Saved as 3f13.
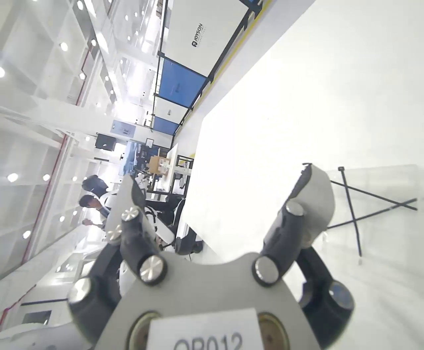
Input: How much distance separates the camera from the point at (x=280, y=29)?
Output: 151.9 centimetres.
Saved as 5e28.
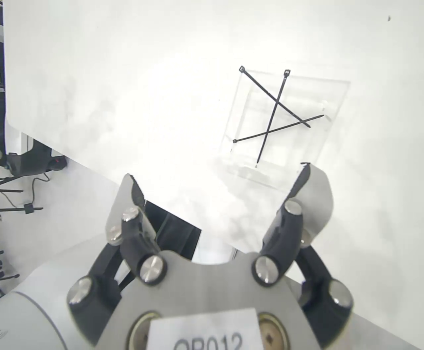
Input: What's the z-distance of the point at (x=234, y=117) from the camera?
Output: 19.9 centimetres.
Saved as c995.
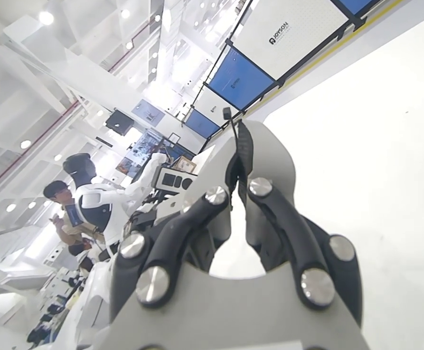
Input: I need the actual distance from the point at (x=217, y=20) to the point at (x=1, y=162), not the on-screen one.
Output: 542.4 centimetres.
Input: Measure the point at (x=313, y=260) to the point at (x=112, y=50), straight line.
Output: 550.2 centimetres.
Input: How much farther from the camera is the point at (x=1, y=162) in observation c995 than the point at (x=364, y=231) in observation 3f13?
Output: 457.2 centimetres.
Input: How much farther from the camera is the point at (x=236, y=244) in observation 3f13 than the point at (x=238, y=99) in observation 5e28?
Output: 17.6 centimetres.
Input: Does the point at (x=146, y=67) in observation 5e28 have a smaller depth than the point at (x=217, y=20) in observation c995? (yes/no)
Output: Yes.
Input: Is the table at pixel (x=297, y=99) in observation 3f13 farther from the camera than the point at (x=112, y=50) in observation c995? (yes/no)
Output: No.
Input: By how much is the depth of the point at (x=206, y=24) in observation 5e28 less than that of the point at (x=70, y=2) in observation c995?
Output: 298.9 centimetres.
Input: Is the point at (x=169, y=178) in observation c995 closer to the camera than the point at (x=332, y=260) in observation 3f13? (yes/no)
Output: No.
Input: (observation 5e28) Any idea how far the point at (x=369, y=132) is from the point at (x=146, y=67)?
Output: 31.1 centimetres.
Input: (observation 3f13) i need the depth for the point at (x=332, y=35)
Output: 25.1 centimetres.
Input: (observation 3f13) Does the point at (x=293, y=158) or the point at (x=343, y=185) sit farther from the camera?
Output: The point at (x=293, y=158).
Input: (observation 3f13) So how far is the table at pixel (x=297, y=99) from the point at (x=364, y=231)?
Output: 24.1 centimetres.
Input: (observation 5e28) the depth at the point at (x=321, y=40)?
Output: 15.5 centimetres.
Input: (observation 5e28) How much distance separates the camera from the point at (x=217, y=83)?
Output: 20.5 centimetres.
